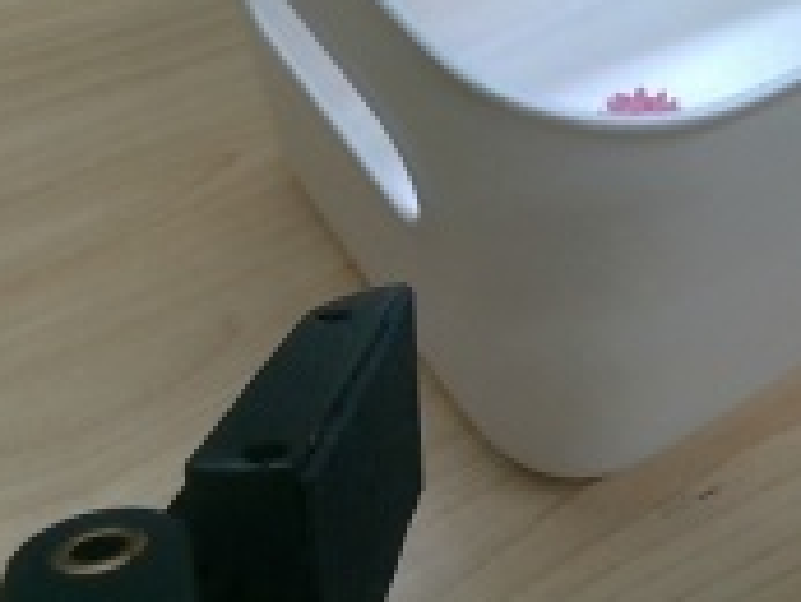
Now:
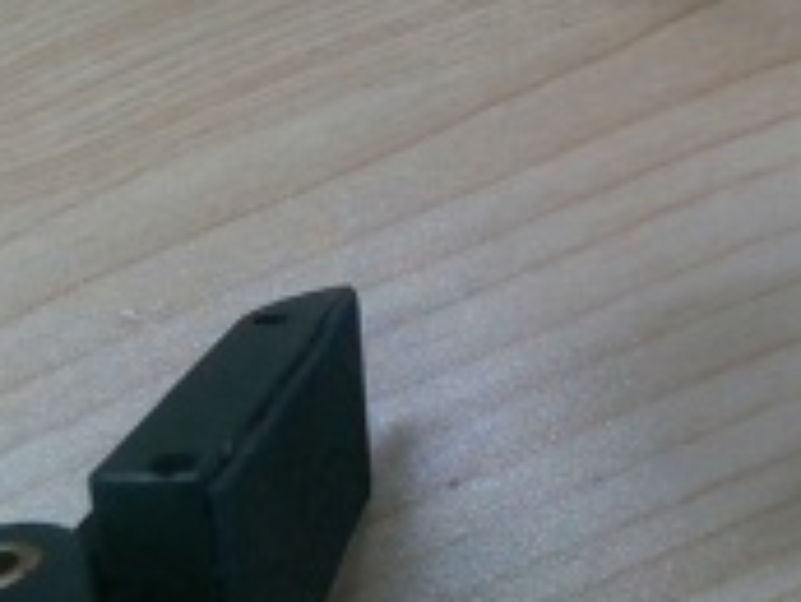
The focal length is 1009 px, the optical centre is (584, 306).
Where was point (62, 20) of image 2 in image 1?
hidden
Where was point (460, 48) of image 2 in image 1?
[443, 543]
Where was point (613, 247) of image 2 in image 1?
out of view
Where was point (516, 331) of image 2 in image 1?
out of view
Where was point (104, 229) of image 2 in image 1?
out of view
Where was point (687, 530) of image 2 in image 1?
out of view
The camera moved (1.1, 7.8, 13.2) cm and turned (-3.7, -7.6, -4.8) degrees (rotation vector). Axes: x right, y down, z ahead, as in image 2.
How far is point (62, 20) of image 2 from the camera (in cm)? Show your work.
Match in image 1: hidden, so can't triangulate
Depth by eye ≈ 13.8 cm
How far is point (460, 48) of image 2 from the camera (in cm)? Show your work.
Match in image 1: (443, 543)
Lens distortion: small
Corrected for the turn = (443, 543) rotated by (3.7, 7.6, 4.8) degrees = (562, 466)
Shift in y = 466 - 48 = 418 px
Pixels from centre = 466 - 306 = 160 px
Depth = (focal length × move down - pixels from centre × move ahead) / shift = (1009 × 7.8 - 160 × 13.2) / 418 = (7870.2 - 2112) / 418 = 5758.2 / 418 = 13.8 cm
